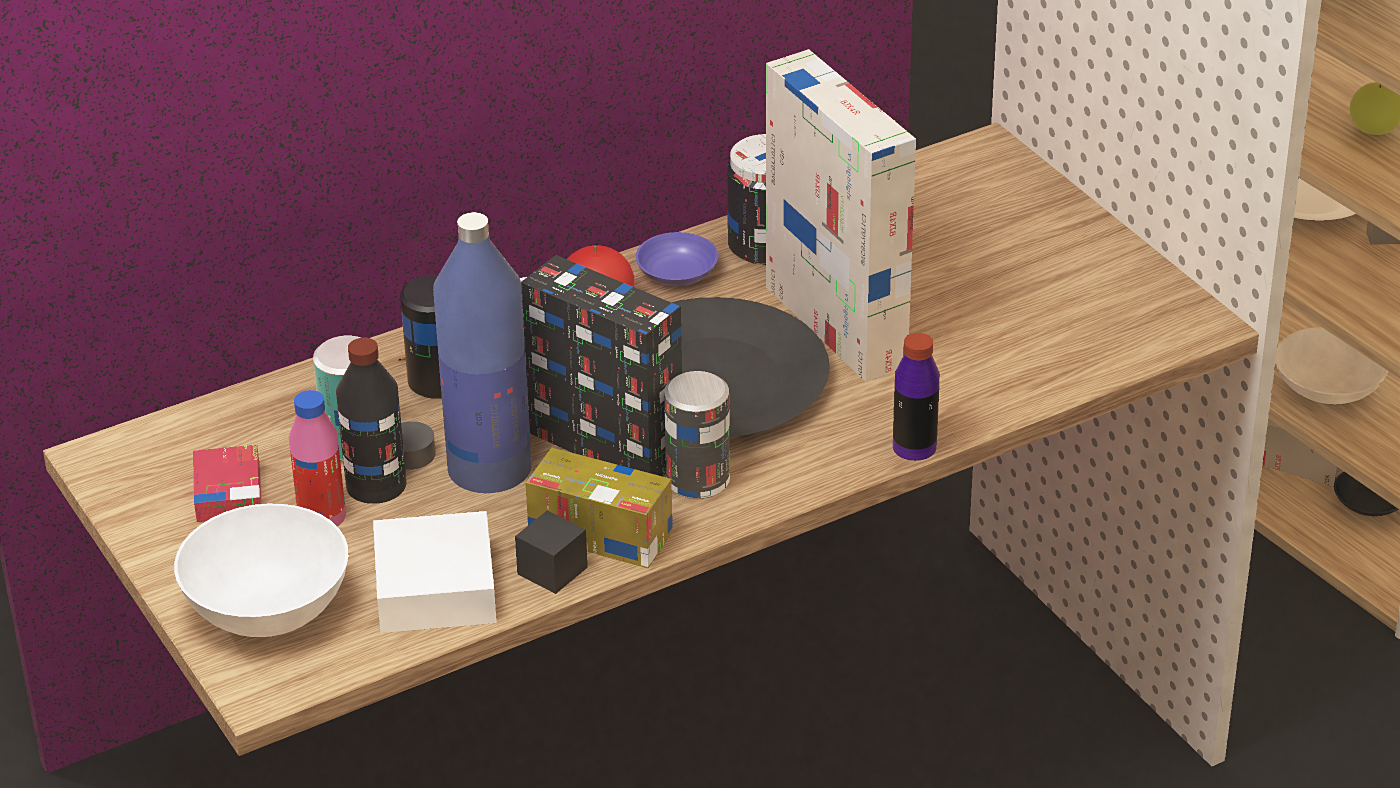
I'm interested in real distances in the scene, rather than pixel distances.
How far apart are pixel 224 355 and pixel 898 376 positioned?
2.851 ft

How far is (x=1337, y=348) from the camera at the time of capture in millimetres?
4102

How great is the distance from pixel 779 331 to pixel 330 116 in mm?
573

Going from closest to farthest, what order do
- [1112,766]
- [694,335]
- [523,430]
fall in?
[523,430], [694,335], [1112,766]

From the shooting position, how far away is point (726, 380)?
3.35m

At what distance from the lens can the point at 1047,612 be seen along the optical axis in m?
4.03

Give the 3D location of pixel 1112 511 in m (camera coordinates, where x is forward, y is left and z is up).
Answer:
(3.815, -0.508, -0.145)

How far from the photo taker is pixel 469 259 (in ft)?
10.03

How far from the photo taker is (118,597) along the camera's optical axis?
12.228 feet

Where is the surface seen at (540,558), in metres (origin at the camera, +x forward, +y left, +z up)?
(3.066, 0.158, -0.163)

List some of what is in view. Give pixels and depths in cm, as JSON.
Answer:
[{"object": "block", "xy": [551, 552], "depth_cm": 305.4}]

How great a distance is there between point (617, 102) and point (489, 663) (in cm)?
75.8

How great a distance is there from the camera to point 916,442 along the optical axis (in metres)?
3.23

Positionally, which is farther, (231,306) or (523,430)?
(231,306)

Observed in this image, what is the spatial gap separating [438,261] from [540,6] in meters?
0.34

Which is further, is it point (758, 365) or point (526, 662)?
point (526, 662)

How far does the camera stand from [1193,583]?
3.70 meters

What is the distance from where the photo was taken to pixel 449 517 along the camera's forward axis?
3.10 metres
